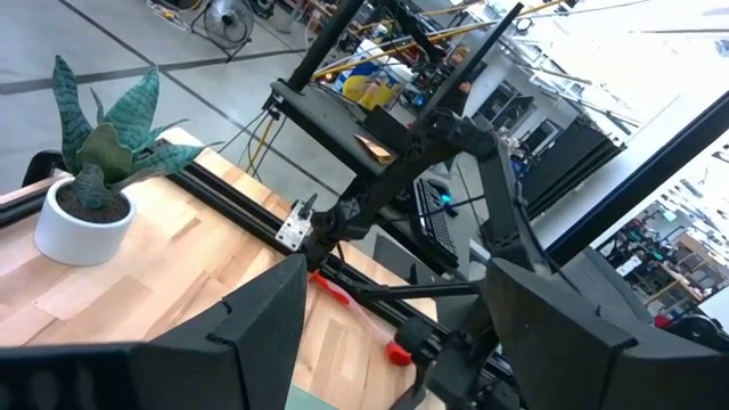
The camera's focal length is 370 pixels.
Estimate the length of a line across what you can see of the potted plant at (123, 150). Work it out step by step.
Actual size ≈ 22.2 cm
Opposite edges: (111, 256), (131, 89)
Apparent size = √((131 − 111)² + (256 − 89)²) = 168 px
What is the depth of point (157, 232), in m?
0.583
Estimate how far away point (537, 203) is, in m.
3.579
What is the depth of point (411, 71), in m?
1.353
